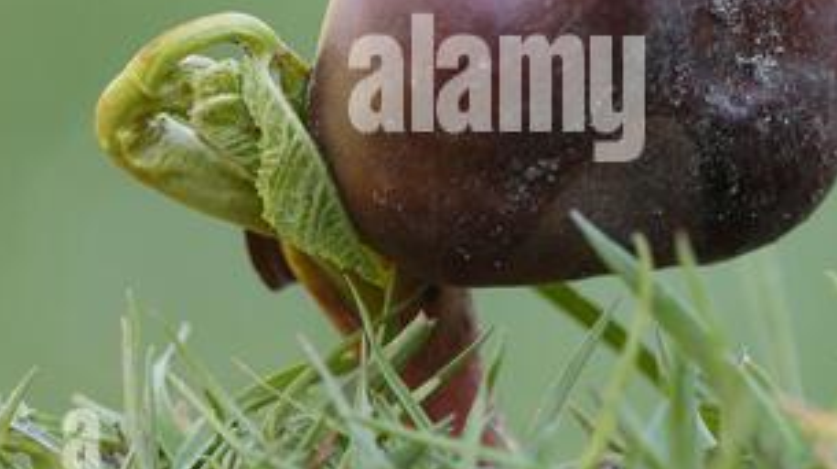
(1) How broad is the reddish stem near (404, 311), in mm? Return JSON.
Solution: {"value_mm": 6}
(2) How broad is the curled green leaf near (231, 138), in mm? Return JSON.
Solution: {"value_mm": 11}
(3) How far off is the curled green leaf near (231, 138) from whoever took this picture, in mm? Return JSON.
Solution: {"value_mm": 194}
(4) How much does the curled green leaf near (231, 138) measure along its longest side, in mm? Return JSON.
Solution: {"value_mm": 20}
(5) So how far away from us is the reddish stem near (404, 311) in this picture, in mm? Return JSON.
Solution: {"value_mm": 199}
